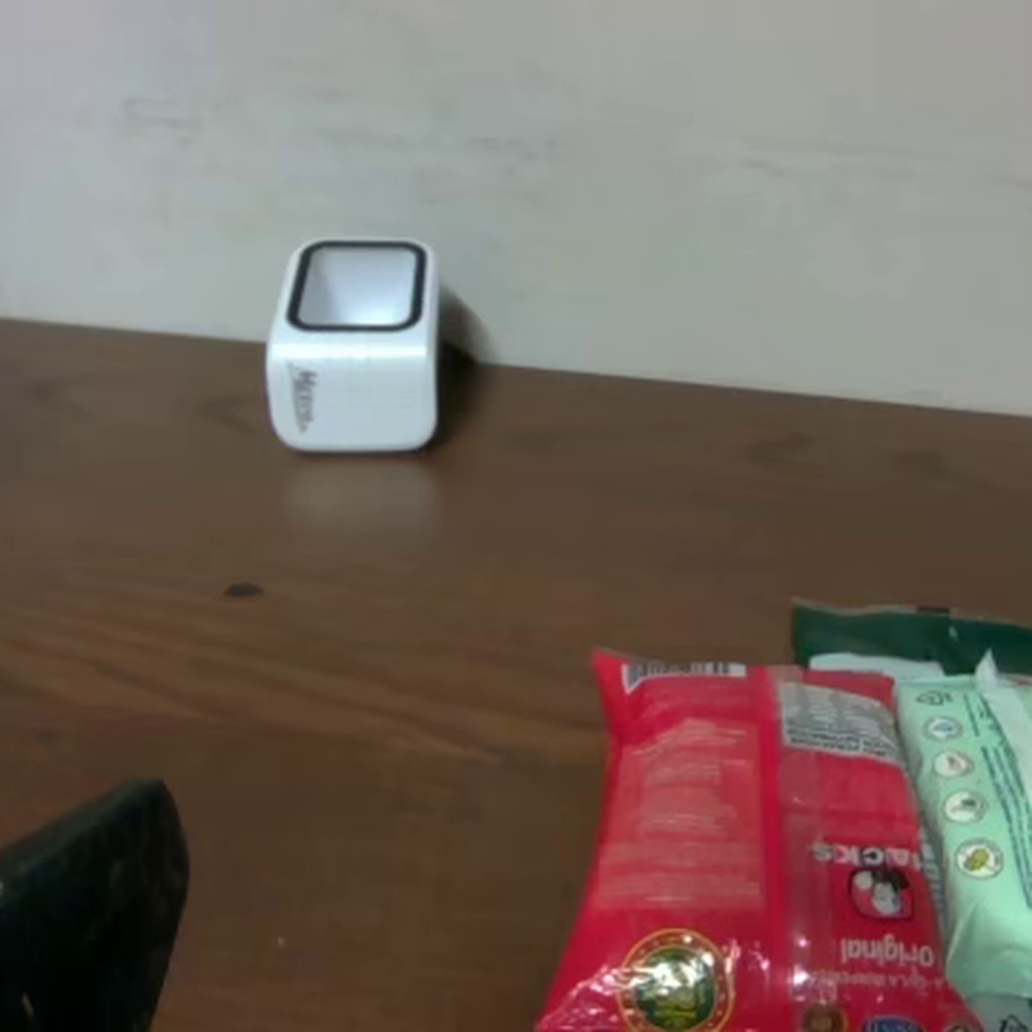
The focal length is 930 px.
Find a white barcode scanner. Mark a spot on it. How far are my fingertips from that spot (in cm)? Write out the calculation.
Where the fingertips would meet: pixel (634, 853), depth: about 9.5 cm
White barcode scanner: pixel (354, 342), depth: about 48.2 cm
Forward = object depth - fingertip depth = 48.2 - 9.5 = 38.7 cm
Right of the fingertips: about -14.6 cm
Down from the fingertips: about -12.3 cm
Distance = sqrt(forward^2 + right^2 + down^2) = sqrt(38.7^2 + (-14.6)^2 + (-12.3)^2) = 43.2 cm
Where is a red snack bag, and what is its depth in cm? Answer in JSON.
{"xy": [755, 930], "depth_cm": 23.4}
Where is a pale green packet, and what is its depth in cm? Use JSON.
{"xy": [1030, 746], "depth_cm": 29.3}
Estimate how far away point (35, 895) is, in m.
0.07
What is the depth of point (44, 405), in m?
0.55
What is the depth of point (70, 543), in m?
0.43
